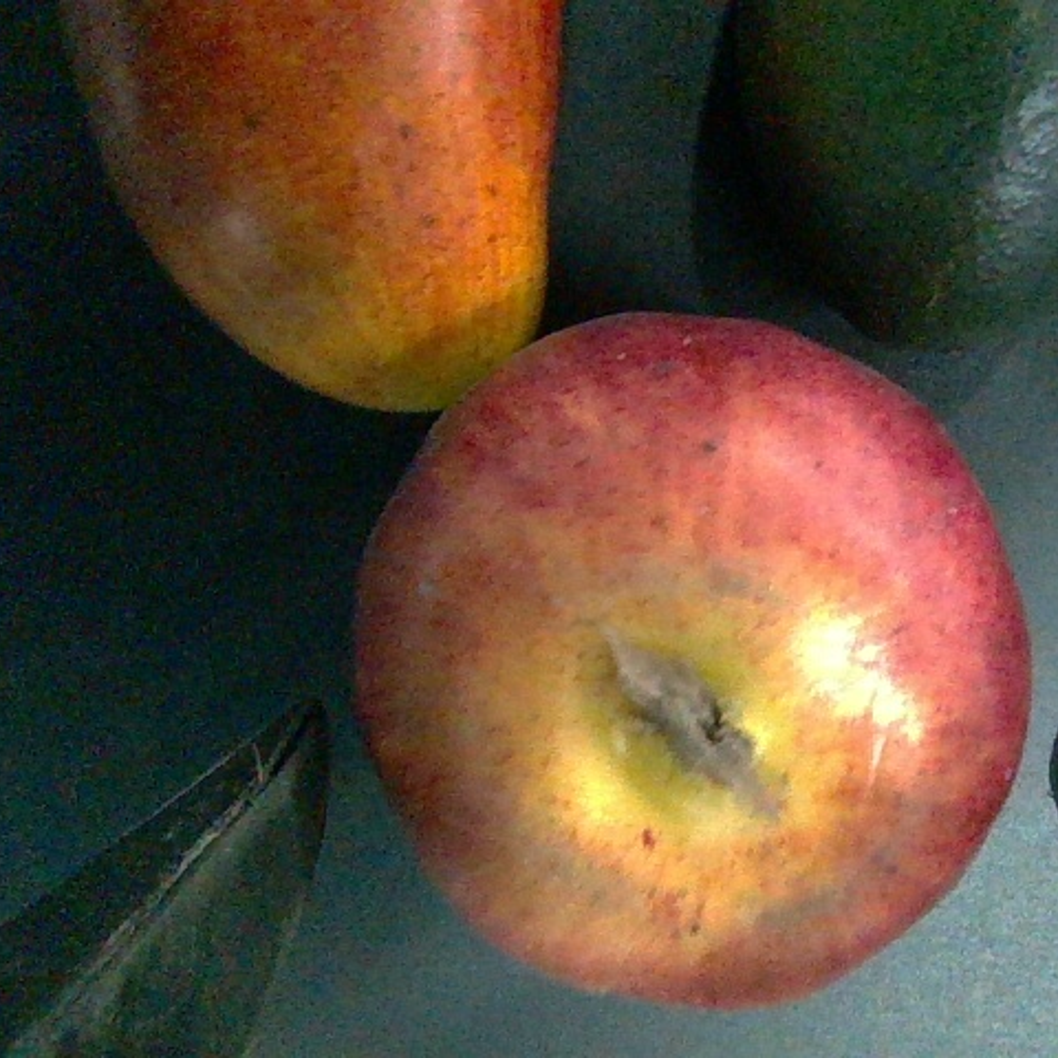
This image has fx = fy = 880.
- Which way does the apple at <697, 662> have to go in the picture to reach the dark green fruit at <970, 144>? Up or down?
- Up
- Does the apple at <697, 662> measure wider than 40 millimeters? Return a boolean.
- True
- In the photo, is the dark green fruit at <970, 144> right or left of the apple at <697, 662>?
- Right
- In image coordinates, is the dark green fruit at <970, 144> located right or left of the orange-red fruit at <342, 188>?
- Right
